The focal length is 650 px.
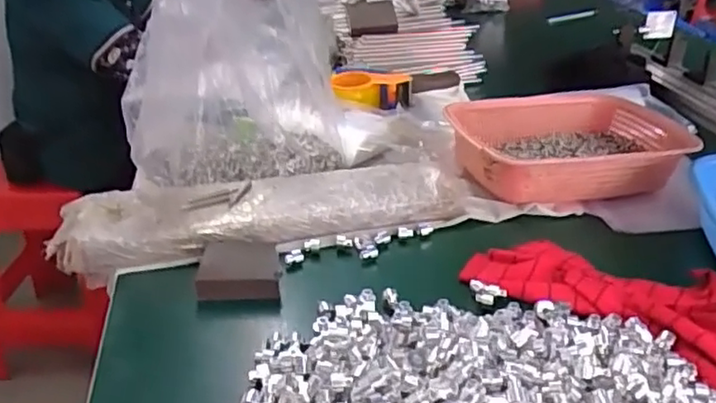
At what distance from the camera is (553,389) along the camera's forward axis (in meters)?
0.464

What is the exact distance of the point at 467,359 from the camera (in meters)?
0.483

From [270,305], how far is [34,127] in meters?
0.885

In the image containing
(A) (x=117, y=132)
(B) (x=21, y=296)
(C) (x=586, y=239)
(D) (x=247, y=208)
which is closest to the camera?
(D) (x=247, y=208)

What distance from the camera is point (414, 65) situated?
1219mm

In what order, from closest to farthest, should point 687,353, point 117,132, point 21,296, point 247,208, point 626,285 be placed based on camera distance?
point 687,353 → point 626,285 → point 247,208 → point 117,132 → point 21,296

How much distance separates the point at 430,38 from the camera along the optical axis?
122.6 cm

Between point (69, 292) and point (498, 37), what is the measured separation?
4.266 feet

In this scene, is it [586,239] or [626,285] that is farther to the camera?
[586,239]

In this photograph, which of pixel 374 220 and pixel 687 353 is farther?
pixel 374 220

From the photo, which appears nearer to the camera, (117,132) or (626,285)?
(626,285)

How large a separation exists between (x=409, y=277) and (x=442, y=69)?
60.1cm

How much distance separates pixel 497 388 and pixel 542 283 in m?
0.197

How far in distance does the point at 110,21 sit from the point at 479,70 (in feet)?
2.143

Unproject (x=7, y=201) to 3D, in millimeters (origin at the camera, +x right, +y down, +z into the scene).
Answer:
(-712, -1, 1312)

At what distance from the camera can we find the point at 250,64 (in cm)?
99.8

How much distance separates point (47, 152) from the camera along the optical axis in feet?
4.236

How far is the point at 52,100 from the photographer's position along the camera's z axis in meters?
1.223

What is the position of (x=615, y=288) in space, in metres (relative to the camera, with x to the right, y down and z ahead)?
(0.244, 0.083, 0.614)

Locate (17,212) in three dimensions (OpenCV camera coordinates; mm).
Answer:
(-691, 23, 1313)

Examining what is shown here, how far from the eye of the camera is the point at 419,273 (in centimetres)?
71.0

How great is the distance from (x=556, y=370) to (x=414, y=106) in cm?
62.3

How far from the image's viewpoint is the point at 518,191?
31.13 inches
